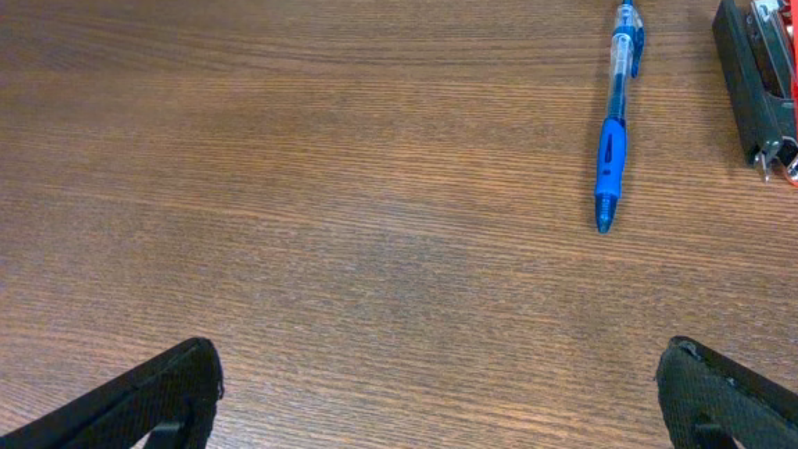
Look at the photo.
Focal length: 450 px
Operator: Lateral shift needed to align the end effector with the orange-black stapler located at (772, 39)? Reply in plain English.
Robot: Taken left-right from the claw, the orange-black stapler is located 0.151 m right.
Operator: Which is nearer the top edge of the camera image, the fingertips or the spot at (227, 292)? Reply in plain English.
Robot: The spot at (227, 292) is nearer the top of the camera image than the fingertips.
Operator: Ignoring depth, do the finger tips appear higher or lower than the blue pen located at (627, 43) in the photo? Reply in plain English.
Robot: In the photo, the finger tips appear lower than the blue pen located at (627, 43).
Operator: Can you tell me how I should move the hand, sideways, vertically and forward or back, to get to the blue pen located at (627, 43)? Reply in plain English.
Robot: The move that takes the tool tip to the blue pen, in its own frame, is 0.095 m right, 0.043 m up and 0.174 m forward.
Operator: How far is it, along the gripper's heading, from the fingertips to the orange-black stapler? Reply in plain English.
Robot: To be level with the orange-black stapler, the gripper must still advance 0.147 m.
